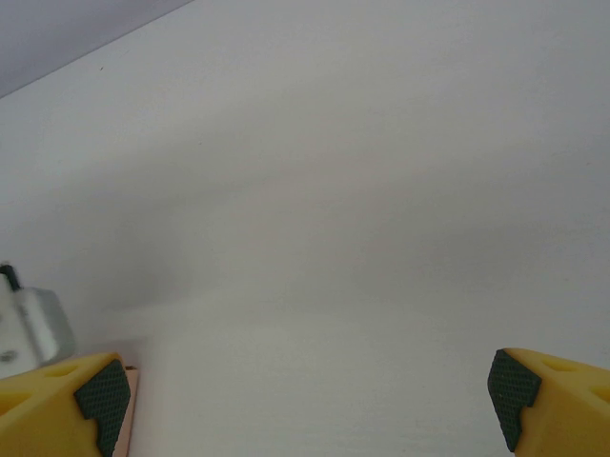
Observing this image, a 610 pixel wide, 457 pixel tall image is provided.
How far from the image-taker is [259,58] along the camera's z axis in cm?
37.3

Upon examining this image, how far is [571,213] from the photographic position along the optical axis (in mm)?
204

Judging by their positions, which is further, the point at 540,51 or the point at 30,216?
the point at 30,216

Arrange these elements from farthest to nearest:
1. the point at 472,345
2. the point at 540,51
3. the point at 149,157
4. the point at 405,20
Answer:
the point at 149,157
the point at 405,20
the point at 540,51
the point at 472,345

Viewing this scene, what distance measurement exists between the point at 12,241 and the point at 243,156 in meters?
0.32

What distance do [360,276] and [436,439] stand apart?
9.8 centimetres

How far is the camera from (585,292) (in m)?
0.19

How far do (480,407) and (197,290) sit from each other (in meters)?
0.21

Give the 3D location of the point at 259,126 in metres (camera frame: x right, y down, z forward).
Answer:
(-0.043, -0.092, 0.334)

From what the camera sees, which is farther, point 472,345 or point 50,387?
point 472,345

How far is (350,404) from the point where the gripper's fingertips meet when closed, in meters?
0.14

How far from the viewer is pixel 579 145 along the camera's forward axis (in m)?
0.22

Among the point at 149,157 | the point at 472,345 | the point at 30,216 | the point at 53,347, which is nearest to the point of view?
the point at 53,347

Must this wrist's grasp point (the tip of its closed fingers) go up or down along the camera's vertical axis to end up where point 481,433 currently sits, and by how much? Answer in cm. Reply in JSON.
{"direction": "down", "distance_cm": 6.6}

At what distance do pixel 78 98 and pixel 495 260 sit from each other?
547 millimetres

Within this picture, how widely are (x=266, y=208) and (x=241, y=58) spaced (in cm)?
18.9

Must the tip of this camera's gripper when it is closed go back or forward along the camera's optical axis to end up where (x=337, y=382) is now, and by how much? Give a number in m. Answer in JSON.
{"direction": "forward", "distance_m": 0.127}

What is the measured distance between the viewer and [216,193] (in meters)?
0.32

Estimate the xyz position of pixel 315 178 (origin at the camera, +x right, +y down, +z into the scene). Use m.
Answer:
(0.007, -0.038, 0.286)

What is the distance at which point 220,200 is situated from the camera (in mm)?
319

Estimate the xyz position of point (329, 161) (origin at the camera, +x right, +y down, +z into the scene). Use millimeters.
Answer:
(17, -51, 287)

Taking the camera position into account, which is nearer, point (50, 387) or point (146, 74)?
point (50, 387)

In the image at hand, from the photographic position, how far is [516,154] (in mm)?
229

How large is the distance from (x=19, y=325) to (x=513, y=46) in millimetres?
339

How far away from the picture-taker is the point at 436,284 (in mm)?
220

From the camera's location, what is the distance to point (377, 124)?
281 millimetres

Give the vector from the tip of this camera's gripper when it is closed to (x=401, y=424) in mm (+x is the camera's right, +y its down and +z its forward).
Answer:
(50, 70, 105)
